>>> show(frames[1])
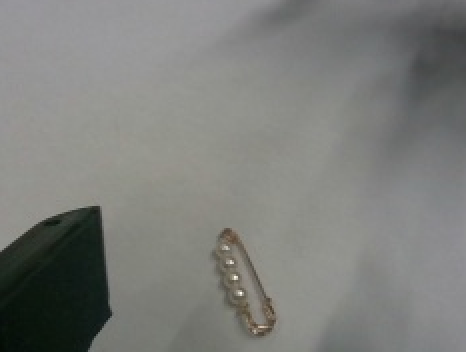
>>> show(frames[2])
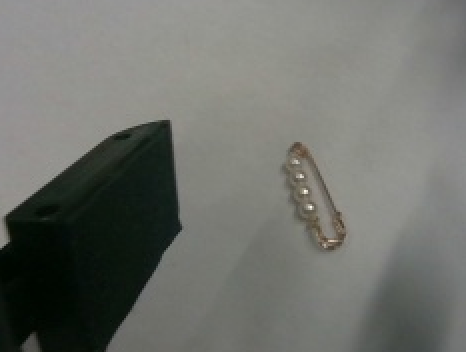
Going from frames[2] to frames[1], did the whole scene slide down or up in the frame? down
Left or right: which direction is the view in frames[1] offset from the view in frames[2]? right
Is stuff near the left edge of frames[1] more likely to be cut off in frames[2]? no
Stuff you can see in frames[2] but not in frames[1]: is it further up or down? down
